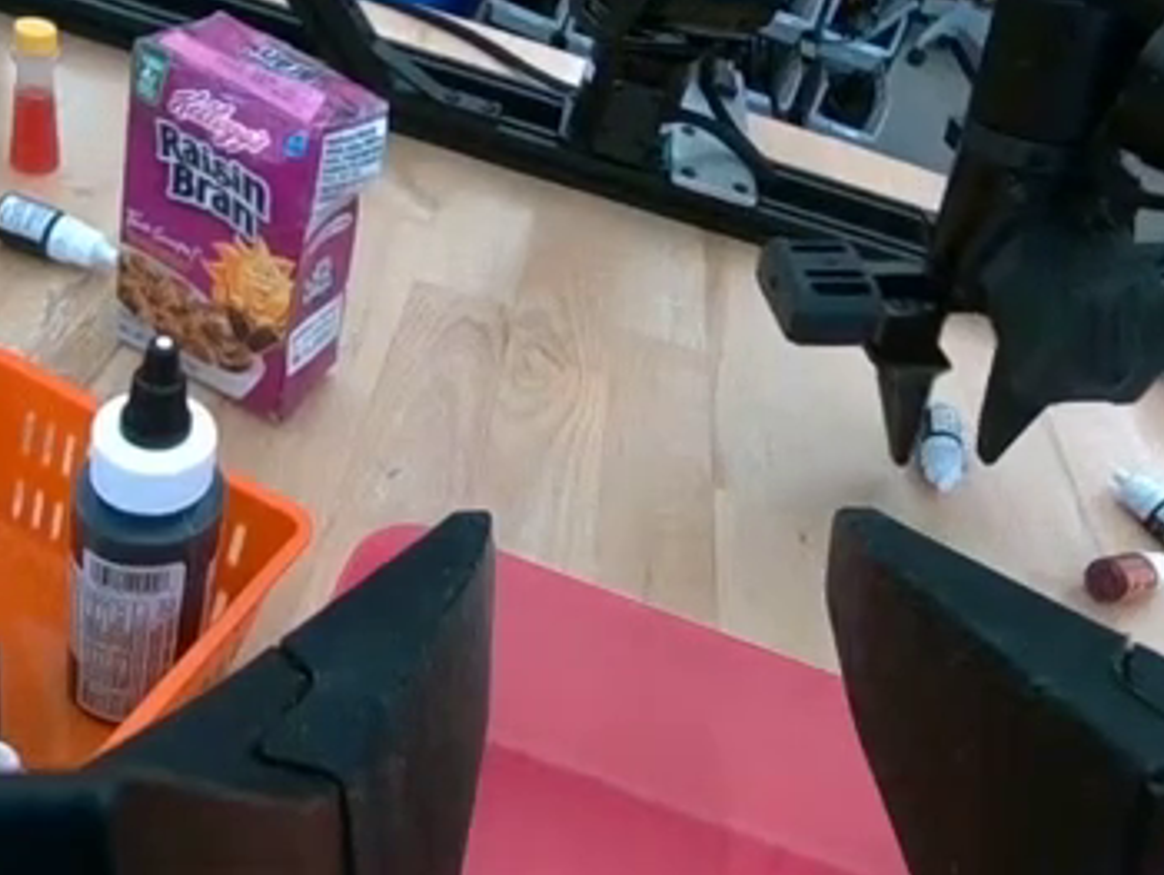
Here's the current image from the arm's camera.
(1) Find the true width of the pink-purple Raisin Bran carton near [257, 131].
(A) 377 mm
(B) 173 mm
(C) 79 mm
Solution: C
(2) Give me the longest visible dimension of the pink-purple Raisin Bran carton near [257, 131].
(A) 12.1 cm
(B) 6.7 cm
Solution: A
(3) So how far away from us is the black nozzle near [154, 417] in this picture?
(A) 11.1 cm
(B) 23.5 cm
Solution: B
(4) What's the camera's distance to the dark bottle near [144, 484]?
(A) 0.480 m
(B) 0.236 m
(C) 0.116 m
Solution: B
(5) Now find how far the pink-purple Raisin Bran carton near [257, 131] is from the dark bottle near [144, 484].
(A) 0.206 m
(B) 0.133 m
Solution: B
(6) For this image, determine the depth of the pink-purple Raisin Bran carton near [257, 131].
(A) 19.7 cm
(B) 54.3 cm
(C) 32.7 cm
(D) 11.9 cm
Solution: C
